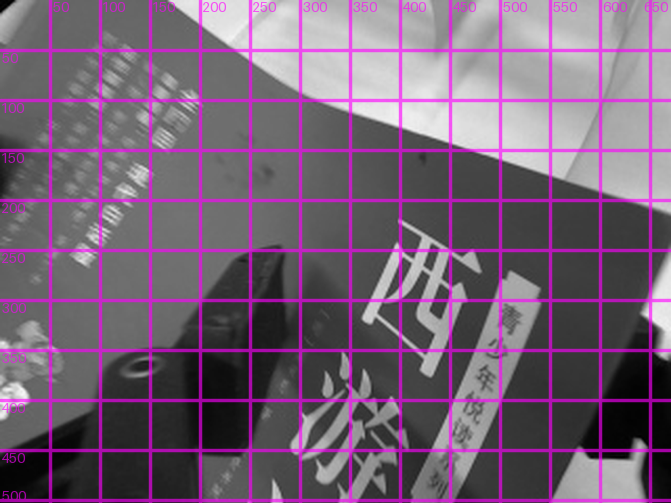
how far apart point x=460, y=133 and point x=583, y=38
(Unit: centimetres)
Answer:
10.6 centimeters.
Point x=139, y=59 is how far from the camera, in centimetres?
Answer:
12.6 centimeters.
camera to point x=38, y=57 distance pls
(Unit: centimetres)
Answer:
12.2 centimeters.
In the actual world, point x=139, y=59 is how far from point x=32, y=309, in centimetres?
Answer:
8.1 centimeters.
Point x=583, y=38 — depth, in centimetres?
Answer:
27.8 centimeters.
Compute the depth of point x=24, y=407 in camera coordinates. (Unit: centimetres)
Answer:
14.2 centimeters.
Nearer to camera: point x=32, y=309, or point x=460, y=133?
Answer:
Point x=32, y=309.
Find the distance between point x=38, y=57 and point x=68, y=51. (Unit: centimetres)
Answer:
0.7 centimeters.
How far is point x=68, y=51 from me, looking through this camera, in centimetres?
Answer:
12.3 centimeters.
